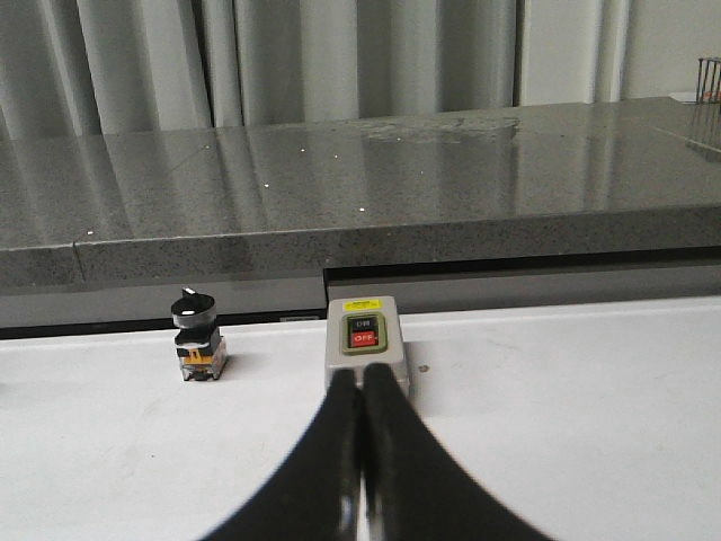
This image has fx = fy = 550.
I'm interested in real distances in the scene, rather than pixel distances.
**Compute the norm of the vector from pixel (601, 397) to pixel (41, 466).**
395 mm

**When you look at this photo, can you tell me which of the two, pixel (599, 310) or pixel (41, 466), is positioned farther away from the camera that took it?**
pixel (599, 310)

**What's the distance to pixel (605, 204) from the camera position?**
506 mm

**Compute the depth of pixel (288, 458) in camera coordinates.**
79 mm

